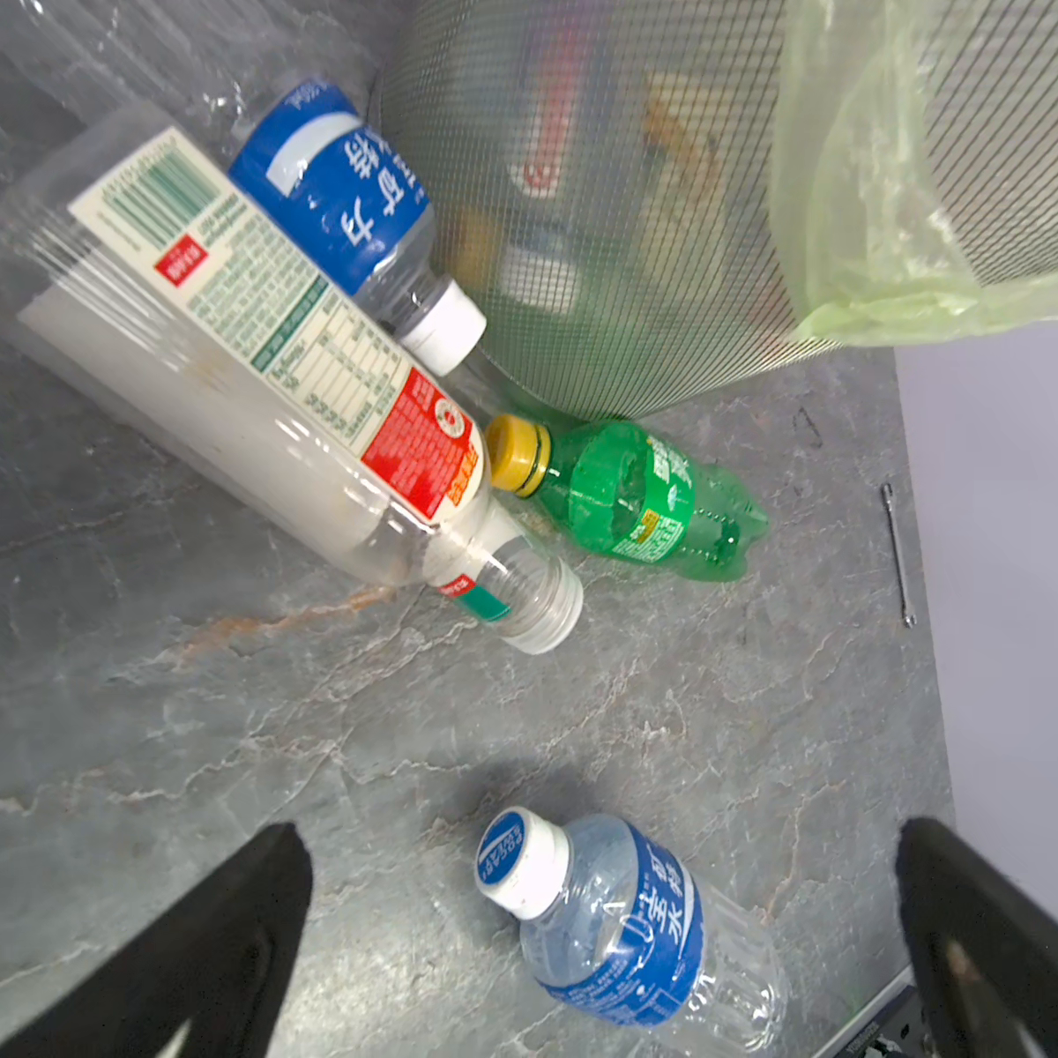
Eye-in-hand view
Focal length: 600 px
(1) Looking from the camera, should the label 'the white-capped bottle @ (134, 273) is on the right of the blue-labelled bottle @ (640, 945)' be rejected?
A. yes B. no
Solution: A.
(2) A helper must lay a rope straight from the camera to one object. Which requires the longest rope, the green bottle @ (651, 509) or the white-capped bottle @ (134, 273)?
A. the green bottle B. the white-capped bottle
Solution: A.
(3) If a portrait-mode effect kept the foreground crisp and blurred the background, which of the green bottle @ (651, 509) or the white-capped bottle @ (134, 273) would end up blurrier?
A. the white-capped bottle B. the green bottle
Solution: B.
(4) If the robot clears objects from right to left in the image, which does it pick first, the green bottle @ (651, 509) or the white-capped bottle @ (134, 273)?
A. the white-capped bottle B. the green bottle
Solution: B.
